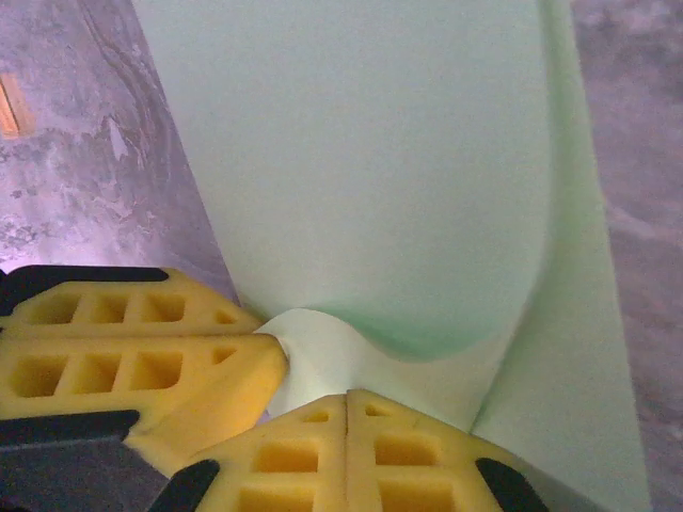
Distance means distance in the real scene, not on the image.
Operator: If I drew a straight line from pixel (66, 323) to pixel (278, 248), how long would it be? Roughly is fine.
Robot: Around 6 cm.
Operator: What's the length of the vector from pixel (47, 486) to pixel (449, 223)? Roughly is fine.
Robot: Around 10 cm.
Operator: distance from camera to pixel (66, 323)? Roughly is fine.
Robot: Around 11 cm.
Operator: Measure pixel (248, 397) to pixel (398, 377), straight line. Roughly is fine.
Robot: Around 4 cm.
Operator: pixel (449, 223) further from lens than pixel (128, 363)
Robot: No.
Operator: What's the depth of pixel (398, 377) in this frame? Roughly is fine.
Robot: Around 8 cm.
